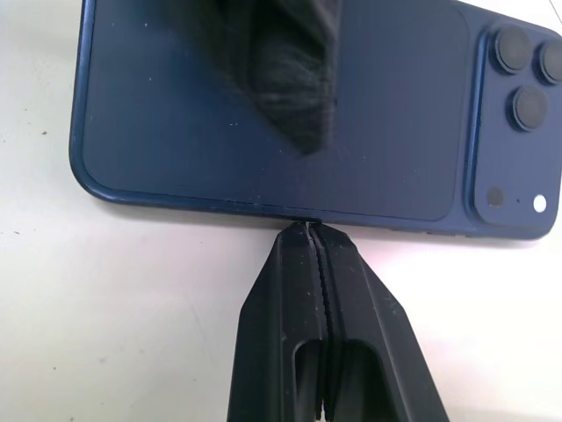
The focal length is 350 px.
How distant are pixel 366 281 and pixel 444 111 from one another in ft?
0.246

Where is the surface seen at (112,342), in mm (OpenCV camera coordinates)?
(-45, 36, 94)

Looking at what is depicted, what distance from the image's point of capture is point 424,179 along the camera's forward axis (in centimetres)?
10.9

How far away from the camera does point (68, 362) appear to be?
92 mm

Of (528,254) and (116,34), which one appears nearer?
(116,34)

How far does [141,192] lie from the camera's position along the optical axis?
86 millimetres

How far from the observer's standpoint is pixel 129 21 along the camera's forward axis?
8.4 cm

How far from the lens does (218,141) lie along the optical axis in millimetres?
88

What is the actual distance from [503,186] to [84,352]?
0.459ft

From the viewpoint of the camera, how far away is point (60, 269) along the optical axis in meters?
0.092

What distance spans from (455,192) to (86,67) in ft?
0.368

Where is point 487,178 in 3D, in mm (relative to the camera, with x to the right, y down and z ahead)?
(71, -11, 116)

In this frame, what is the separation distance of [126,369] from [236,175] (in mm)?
61

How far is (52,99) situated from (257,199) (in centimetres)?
6.3

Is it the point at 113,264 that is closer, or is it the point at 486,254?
the point at 113,264

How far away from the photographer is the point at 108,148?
0.084 m

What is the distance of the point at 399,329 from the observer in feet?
0.200

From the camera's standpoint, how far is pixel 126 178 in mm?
85

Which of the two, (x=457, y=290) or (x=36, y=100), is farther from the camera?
(x=457, y=290)

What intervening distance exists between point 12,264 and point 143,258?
1.29 inches

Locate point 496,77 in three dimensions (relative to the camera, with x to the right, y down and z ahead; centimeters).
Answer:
(7.6, -4.6, 11.8)
